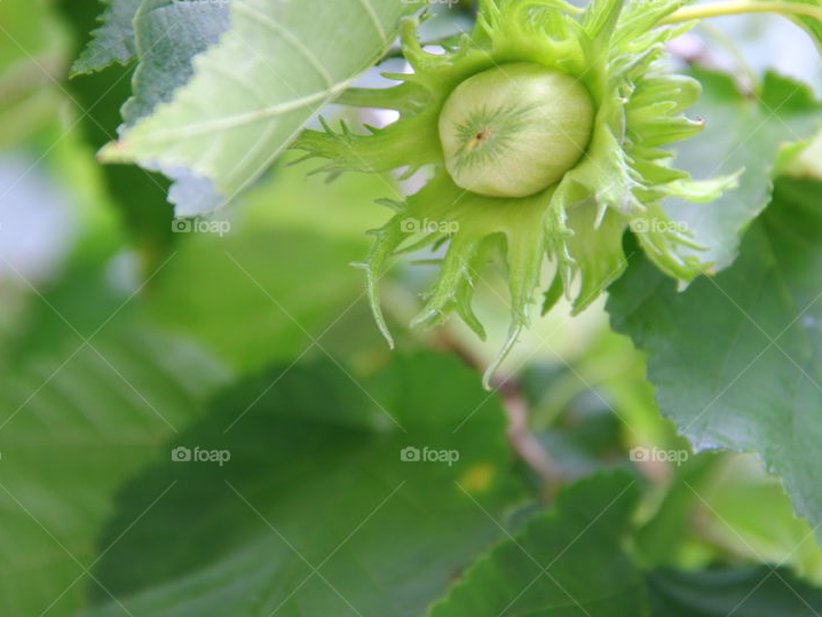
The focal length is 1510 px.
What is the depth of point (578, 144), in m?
0.171
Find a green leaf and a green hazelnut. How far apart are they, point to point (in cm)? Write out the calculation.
Green leaf: pixel (743, 153), depth ≈ 20.0 cm
Green hazelnut: pixel (514, 129), depth ≈ 16.9 cm
Offset in the image plane ≈ 3.3 cm
Depth offset = 20.0 - 16.9 = 3.1 cm
Distance = sqrt(offset in the image plane^2 + depth offset^2) = sqrt(3.3^2 + 3.1^2) = 4.5 cm
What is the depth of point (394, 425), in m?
0.241
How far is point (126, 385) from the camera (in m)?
0.260
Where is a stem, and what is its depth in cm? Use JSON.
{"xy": [743, 9], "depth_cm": 18.4}
